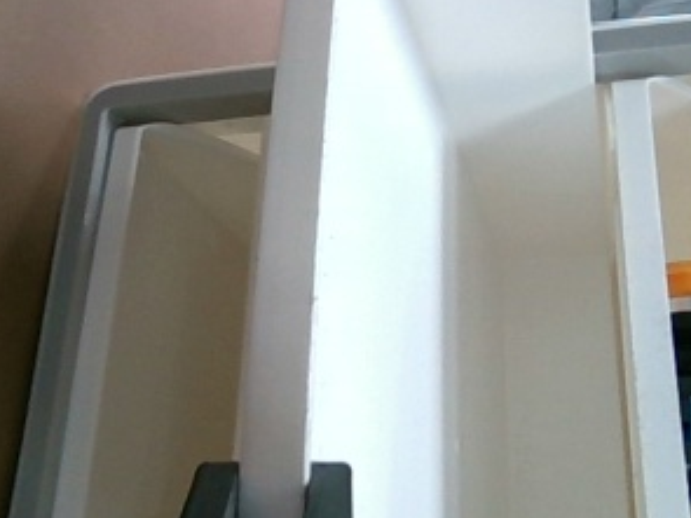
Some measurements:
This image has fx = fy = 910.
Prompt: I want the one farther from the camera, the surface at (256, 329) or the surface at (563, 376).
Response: The surface at (563, 376).

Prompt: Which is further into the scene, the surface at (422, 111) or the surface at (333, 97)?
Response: The surface at (422, 111).

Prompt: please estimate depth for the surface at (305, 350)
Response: About 16.1 centimetres.

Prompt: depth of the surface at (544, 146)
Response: About 33.8 centimetres.

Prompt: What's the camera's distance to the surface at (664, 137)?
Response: About 33.8 centimetres.

